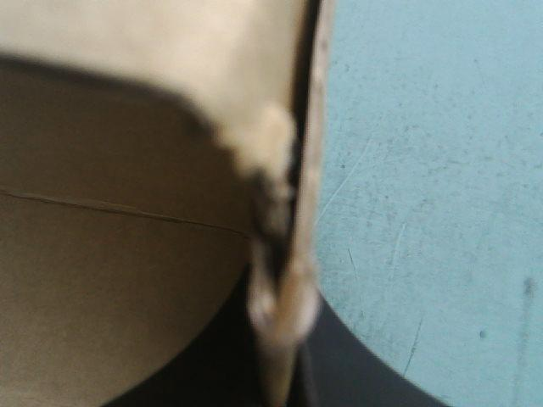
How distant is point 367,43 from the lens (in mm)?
286

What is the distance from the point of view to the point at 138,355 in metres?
0.203

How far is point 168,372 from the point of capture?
68 millimetres

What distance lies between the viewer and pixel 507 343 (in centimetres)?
21.9

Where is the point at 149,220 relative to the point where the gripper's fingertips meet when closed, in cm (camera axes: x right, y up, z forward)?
(-6.5, 1.3, 9.8)

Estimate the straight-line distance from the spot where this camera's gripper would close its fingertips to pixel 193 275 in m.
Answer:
0.102

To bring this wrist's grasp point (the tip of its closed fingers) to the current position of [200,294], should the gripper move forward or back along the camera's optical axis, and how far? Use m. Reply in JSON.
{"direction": "forward", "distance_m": 0.090}

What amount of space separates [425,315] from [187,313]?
0.125 meters

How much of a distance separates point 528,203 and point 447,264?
0.062m

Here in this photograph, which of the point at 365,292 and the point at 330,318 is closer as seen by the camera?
the point at 330,318

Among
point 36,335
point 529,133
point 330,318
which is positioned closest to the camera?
point 330,318

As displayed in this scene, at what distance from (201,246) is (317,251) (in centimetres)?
6.5

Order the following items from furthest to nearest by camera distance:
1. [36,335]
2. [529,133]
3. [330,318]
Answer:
[529,133]
[36,335]
[330,318]

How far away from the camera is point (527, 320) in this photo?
0.732ft

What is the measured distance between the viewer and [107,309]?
0.682 feet

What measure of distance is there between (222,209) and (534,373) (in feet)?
0.588

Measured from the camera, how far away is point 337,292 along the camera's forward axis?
0.229 meters

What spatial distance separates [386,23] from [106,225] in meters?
0.224

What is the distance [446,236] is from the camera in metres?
0.239

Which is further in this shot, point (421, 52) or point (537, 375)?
point (421, 52)

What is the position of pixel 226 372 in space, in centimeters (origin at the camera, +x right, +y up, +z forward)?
(-0.7, -3.1, 6.8)

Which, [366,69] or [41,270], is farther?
[366,69]

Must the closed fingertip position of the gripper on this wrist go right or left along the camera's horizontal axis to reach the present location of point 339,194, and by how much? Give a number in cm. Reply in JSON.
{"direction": "right", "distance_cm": 4.0}

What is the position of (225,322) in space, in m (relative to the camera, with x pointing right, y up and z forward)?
(-0.009, -0.029, 0.087)

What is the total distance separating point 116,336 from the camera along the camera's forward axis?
0.205m

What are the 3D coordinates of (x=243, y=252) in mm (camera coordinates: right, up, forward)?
(-14, -36, 219)

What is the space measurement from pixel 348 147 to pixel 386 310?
0.319 ft
